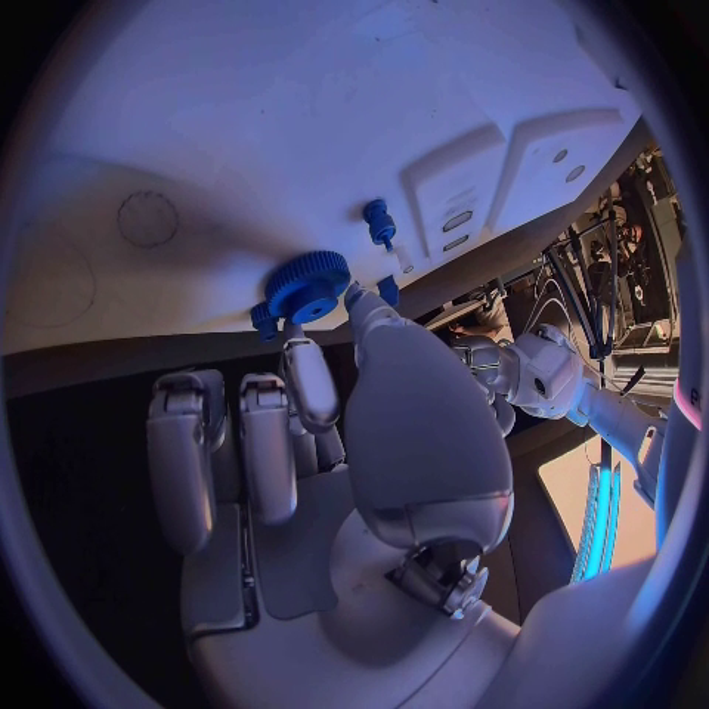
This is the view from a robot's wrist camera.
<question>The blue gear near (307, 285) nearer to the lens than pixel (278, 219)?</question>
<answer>no</answer>
